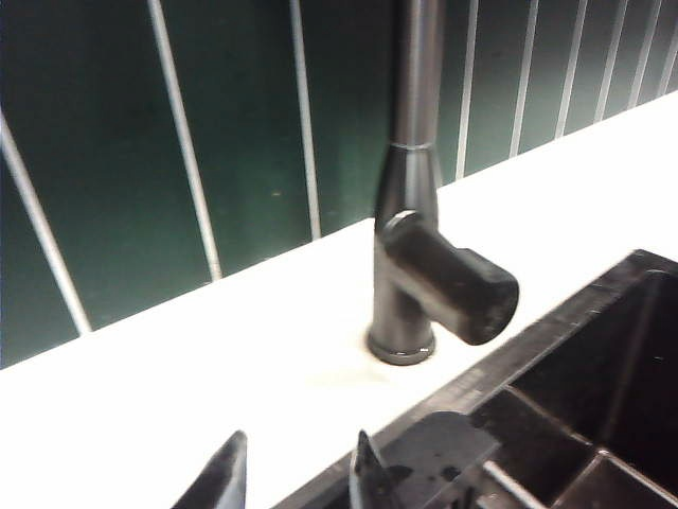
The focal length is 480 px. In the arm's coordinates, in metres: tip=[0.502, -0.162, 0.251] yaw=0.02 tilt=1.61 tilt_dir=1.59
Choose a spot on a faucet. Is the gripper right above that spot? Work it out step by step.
Faucet: at (408, 212)
Going straight down, the gripper lands: below the picture
Gap right in the picture ≈ 0.037 m
Gap up in the picture ≈ 0.174 m
Picture right, in the arm's axes = (cos(yaw), sin(yaw)) = (cos(0.02), sin(0.02)) = (1.000, 0.020)
Picture up, in the arm's axes = (-sin(yaw), cos(yaw)) = (-0.020, 1.000)
Move = gap right * picture right + gap up * picture up = 0.037 * (1.000, 0.020) + 0.174 * (-0.020, 1.000) = (0.034, 0.175) m
Target = tip + move = (0.502, -0.162) + (0.034, 0.175) = (0.536, 0.013) m
Length of the move = sqrt(0.034^2 + 0.175^2) = 0.178 m
Lined up (within 0.02 m)? 0.178 >= 0.02, so no
